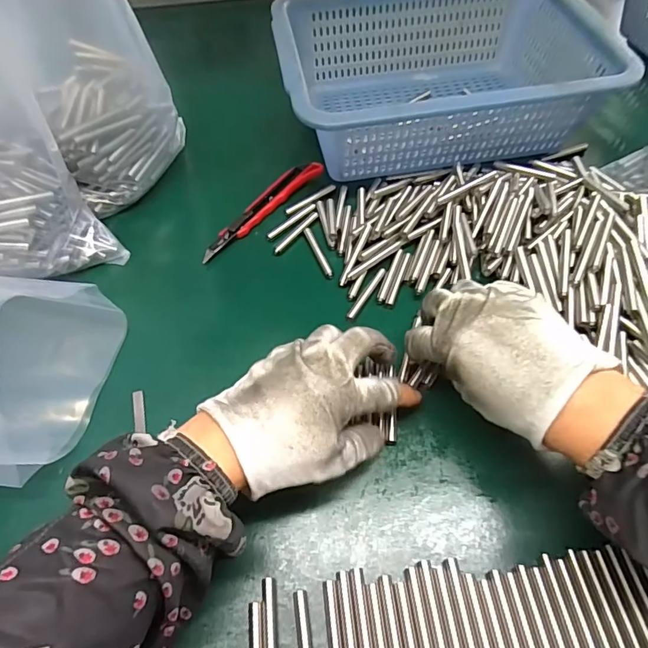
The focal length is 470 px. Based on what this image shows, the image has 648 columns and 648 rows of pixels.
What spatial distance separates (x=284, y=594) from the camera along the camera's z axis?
27.3 cm

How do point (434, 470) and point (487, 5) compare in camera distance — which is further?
point (487, 5)

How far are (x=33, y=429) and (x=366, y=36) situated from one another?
524 mm

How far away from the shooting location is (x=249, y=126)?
83.7cm

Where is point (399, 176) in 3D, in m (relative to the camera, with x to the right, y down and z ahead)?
(0.075, -0.147, 0.464)

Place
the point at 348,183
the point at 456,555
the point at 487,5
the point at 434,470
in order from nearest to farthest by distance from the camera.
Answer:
the point at 456,555 < the point at 434,470 < the point at 348,183 < the point at 487,5

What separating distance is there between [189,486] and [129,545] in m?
0.03

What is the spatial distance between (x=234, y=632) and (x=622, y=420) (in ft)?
0.77

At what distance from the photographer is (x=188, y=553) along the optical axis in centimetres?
21.9

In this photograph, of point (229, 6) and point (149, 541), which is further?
point (229, 6)

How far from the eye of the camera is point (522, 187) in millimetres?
418

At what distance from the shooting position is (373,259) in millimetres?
397

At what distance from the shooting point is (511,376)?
255mm

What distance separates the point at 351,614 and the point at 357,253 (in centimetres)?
26.0

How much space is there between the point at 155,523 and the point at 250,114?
777mm

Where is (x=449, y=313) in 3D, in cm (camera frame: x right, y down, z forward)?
(7.9, -0.6, 29.3)

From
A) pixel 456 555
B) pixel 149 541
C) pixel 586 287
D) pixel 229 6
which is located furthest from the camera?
pixel 229 6

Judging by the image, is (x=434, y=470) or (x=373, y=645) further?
(x=434, y=470)

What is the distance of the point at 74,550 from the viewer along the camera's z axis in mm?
200

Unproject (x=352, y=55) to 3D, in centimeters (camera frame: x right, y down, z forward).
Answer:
(3.3, -31.5, 54.7)

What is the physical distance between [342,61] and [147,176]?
272 millimetres

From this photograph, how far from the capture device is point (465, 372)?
0.27 metres

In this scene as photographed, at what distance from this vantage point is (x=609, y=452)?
221 mm
